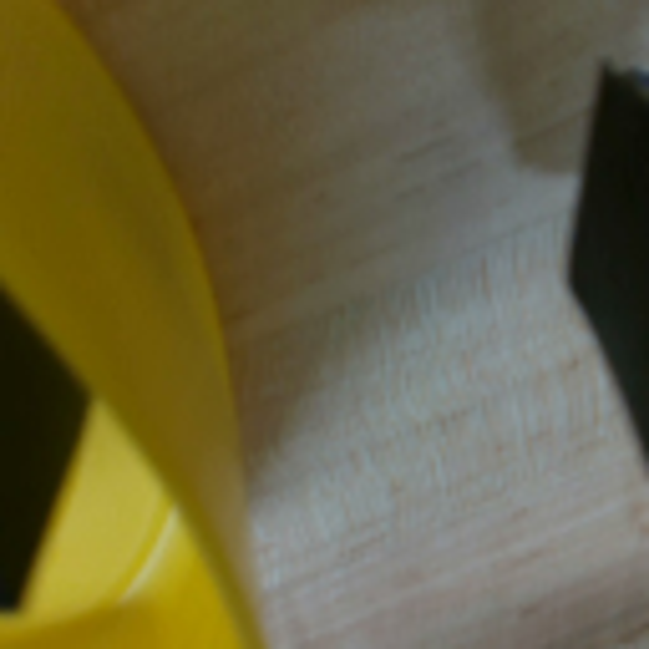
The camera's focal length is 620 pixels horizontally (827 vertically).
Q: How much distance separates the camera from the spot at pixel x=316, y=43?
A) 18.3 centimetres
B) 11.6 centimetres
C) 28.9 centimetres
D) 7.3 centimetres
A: D) 7.3 centimetres
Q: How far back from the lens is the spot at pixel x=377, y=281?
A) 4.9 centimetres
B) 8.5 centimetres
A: B) 8.5 centimetres
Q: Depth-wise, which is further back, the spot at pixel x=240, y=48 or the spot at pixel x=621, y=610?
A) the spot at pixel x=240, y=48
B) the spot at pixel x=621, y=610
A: B) the spot at pixel x=621, y=610
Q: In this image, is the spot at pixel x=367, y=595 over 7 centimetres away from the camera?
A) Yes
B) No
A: A) Yes
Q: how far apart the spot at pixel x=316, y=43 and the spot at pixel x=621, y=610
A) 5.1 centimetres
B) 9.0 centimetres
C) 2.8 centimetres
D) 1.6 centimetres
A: B) 9.0 centimetres
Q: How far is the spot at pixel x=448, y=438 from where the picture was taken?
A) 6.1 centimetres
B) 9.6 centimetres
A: B) 9.6 centimetres
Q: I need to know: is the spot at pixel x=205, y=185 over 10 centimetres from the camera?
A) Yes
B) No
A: B) No
